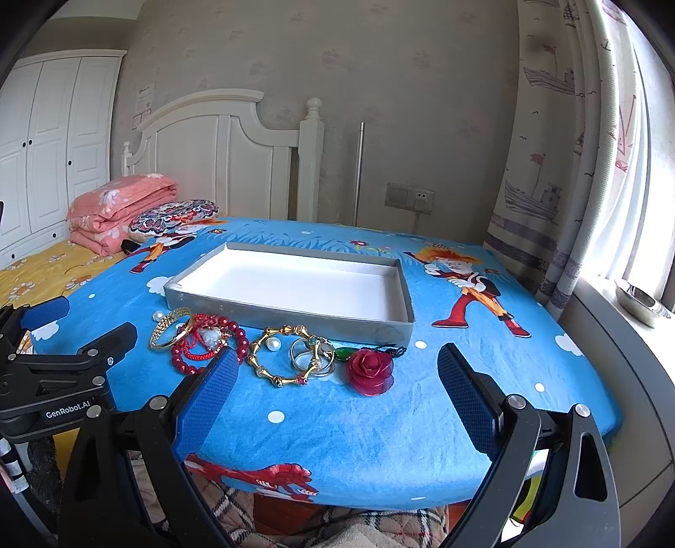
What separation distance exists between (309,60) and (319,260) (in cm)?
93.5

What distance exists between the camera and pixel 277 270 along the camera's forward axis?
38.8cm

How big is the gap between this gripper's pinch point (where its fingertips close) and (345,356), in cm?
11.1

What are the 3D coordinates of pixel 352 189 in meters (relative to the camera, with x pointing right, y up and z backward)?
(0.050, 0.337, -0.947)

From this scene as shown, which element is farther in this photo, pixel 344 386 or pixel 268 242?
pixel 268 242

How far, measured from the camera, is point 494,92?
24.70 inches

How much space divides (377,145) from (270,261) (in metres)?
0.688

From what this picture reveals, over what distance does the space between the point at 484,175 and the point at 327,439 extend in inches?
36.97

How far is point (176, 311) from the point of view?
0.248 metres

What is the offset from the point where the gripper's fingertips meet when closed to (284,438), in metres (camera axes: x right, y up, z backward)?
(-0.040, -0.076, -0.027)

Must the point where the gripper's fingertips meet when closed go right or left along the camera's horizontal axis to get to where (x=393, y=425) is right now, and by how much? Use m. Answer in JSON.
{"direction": "right", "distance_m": 0.040}

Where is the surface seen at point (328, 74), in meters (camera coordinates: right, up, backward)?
(-0.043, 0.794, -0.782)

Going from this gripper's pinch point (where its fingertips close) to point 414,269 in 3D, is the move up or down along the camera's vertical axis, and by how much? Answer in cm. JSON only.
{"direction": "up", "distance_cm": 5.4}

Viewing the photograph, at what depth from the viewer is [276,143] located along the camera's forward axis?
908 mm

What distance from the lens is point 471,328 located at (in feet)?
0.968

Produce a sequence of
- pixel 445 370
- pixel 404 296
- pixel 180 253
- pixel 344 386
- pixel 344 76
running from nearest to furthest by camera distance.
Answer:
1. pixel 445 370
2. pixel 344 386
3. pixel 404 296
4. pixel 180 253
5. pixel 344 76

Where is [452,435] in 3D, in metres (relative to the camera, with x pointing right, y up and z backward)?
(0.088, -0.121, -0.161)

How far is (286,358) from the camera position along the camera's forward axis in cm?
23.3

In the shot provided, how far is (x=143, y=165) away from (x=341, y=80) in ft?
4.353

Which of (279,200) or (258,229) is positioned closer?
(258,229)

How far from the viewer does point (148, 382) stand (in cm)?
17.4

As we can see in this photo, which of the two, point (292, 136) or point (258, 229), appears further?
point (292, 136)

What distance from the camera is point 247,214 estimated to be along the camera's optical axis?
1.075m

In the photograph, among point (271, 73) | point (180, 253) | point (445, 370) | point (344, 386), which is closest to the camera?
point (445, 370)

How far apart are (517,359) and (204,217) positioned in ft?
3.069

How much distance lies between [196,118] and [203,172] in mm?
296

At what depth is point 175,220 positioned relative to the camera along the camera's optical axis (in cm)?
72.4
